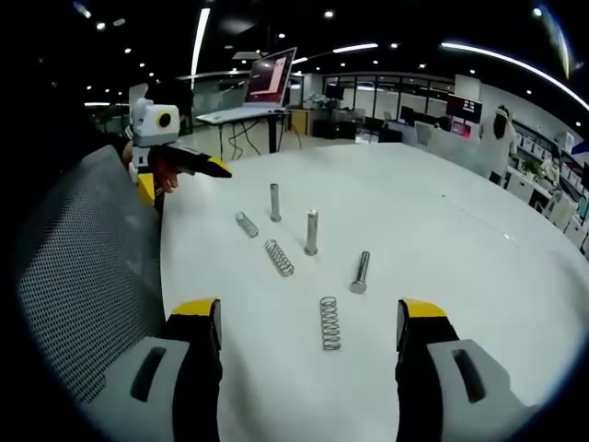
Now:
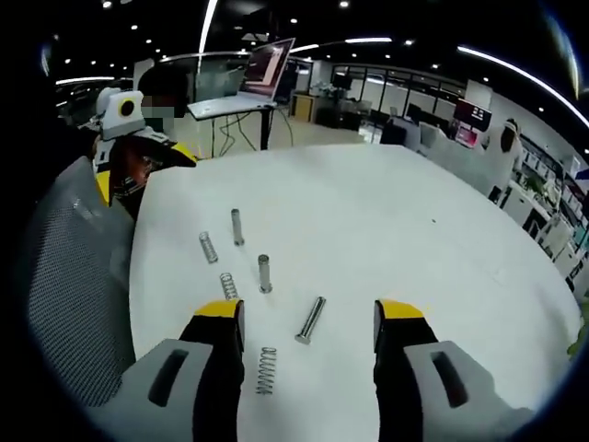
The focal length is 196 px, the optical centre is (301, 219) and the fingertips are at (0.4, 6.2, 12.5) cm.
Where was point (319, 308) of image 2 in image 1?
[366, 260]
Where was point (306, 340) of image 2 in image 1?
[361, 286]
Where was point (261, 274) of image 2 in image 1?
[310, 234]
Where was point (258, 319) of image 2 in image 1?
[309, 276]
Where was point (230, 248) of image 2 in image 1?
[268, 224]
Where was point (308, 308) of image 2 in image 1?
[356, 260]
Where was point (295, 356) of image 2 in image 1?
[354, 304]
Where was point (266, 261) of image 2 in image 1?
[316, 217]
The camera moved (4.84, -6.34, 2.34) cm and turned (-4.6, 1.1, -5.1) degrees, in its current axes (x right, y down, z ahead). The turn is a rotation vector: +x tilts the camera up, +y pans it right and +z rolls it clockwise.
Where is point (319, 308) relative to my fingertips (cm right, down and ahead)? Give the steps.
Match in image 1: (366, 260)
Lens distortion: too large to triangulate
Estimated depth ~ 20.5 cm
Right of the camera ~ 2.0 cm
Down from the camera ~ 10.1 cm
Offset = (right, down, depth) - fingertips = (2.0, 10.1, 20.5) - (0.4, 6.2, 12.5) = (1.6, 3.9, 8.0) cm
Between the fingers? no
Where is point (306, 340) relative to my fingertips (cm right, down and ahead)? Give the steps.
Match in image 1: (361, 286)
Lens distortion: too large to triangulate
Estimated depth ~ 17.5 cm
Right of the camera ~ 0.5 cm
Down from the camera ~ 12.5 cm
Offset = (right, down, depth) - fingertips = (0.5, 12.5, 17.5) - (0.4, 6.2, 12.5) = (0.1, 6.3, 5.0) cm
Between the fingers? no
